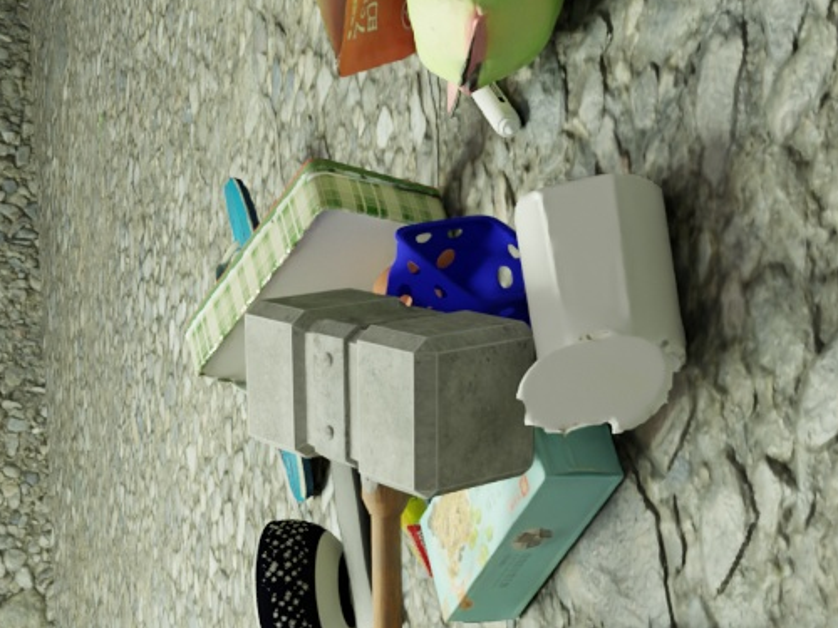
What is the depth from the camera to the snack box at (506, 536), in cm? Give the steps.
Opposite edges: (434, 588), (621, 466)
True size across the view ≈ 13.1 cm
Size in the image = √((621 − 434)² + (588 − 466)²) = 223 px
Focal length ≈ 1540 px
Depth = focal length × true size ÷ size in the image = 1540 × 13.1 ÷ 223 = 90.5 cm
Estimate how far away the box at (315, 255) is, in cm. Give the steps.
Opposite edges: (199, 374), (396, 177)
True size across the view ≈ 20.0 cm
Size in the image = √((396 − 199)² + (374 − 177)²) = 279 px
Depth = focal length × true size ÷ size in the image = 1540 × 20.0 ÷ 279 = 110.4 cm
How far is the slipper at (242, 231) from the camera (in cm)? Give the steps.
Opposite edges: (229, 177), (307, 499)
True size across the view ≈ 29.0 cm
Size in the image = √((307 − 229)² + (499 − 177)²) = 331 px
Depth = focal length × true size ÷ size in the image = 1540 × 29.0 ÷ 331 = 134.9 cm
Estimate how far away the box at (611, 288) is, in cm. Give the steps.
Opposite edges: (609, 173), (614, 433)
True size across the view ≈ 12.6 cm
Size in the image = √((614 − 609)² + (433 − 173)²) = 260 px
Depth = focal length × true size ÷ size in the image = 1540 × 12.6 ÷ 260 = 74.6 cm
